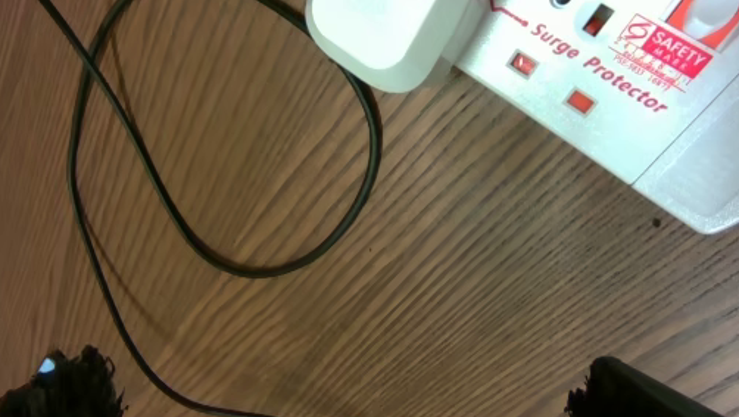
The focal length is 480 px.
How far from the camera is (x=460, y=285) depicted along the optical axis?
0.221 meters

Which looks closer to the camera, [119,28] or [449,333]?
[449,333]

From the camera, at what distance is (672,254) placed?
179 millimetres

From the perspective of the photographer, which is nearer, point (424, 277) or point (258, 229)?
point (424, 277)

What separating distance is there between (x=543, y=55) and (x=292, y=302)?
18.4 cm

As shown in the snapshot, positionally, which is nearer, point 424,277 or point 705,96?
point 705,96

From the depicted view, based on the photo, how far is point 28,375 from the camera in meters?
0.450

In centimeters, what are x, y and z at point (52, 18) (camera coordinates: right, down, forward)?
(-19.7, -11.8, 28.8)

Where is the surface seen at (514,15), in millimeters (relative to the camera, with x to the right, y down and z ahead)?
(46, -62, 153)

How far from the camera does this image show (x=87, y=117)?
0.986ft

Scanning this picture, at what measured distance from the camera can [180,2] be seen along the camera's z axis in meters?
0.242

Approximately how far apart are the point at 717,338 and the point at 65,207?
390 mm

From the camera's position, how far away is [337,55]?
0.492 ft

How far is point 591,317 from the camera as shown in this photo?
0.199 meters

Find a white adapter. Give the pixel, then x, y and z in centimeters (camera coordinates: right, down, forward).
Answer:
(383,8), at (0.4, -5.8, 13.7)

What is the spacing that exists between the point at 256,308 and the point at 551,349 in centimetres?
16.4

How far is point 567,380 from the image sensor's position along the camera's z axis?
0.695 ft

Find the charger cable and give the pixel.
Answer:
(152,173)

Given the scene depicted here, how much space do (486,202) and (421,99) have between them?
5.2 cm
